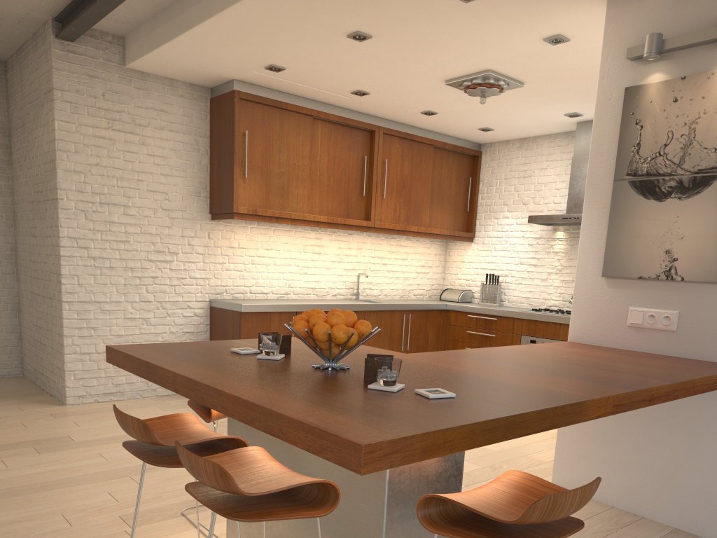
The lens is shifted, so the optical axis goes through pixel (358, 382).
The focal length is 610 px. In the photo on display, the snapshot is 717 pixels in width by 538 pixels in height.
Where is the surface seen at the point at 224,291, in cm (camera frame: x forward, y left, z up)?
(598, 131, 89)

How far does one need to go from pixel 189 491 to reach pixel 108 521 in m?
1.43

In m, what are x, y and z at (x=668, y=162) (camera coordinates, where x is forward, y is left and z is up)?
(3.15, -1.60, 1.13)

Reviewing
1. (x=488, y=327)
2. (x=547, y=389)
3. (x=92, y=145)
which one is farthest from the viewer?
(x=488, y=327)

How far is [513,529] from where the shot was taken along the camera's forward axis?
5.60ft

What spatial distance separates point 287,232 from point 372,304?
3.79 feet

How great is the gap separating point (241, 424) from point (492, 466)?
2166 millimetres

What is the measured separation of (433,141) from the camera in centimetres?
680

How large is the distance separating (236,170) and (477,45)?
2.27 metres

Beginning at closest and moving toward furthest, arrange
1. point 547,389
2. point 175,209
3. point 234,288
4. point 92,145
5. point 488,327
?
point 547,389 < point 92,145 < point 175,209 < point 234,288 < point 488,327

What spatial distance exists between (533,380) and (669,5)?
2279 mm

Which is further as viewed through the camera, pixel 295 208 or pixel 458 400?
pixel 295 208

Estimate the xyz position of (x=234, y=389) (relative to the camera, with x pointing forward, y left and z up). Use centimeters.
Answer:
(186, 38, -2)

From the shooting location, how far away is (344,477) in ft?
6.80

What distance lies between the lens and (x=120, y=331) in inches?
212

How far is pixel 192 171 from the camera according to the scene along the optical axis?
555 cm

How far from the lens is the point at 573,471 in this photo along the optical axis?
12.3 feet

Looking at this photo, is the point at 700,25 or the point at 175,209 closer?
the point at 700,25

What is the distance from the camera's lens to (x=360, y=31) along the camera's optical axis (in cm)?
400

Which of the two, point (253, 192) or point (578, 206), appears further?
point (578, 206)

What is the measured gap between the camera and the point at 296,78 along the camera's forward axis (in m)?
5.10

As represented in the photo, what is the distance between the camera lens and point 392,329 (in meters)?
6.71

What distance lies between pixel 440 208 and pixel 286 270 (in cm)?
207
